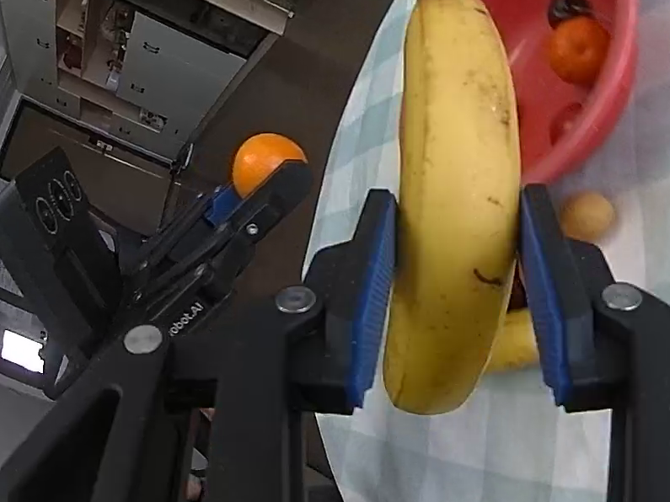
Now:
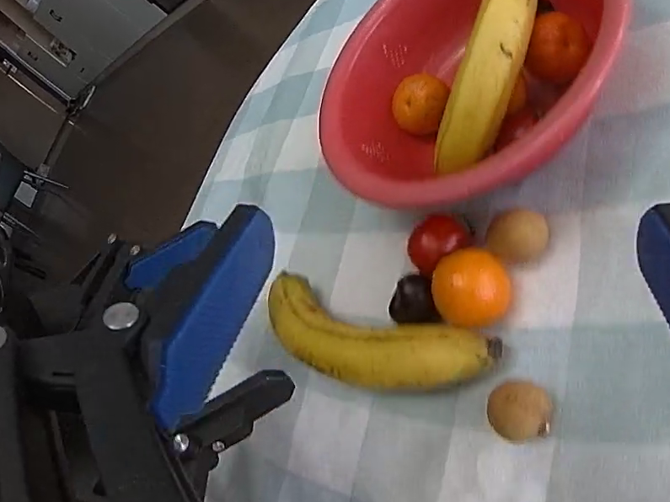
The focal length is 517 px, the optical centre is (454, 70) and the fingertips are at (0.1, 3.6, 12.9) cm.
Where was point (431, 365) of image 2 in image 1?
[528, 345]
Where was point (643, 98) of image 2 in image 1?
out of view
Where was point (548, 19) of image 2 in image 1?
[559, 28]
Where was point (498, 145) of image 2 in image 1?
[553, 139]
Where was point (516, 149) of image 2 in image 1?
[565, 141]
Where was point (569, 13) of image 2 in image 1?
[588, 8]
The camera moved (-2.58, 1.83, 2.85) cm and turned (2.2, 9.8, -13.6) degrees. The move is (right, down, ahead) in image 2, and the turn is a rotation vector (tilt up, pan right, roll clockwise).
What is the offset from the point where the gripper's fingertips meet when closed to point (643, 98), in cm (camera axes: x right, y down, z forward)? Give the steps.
In image 1: out of view, so can't triangulate
Depth: about 24.6 cm
Right of the camera: about 9.5 cm
Down from the camera: about 1.4 cm
From the fingertips = (right, down, depth) - fingertips = (9.5, 1.4, 24.6) - (0.1, 3.6, 12.9) = (9.4, -2.2, 11.7) cm
Would the fingertips close on that exact spot? no
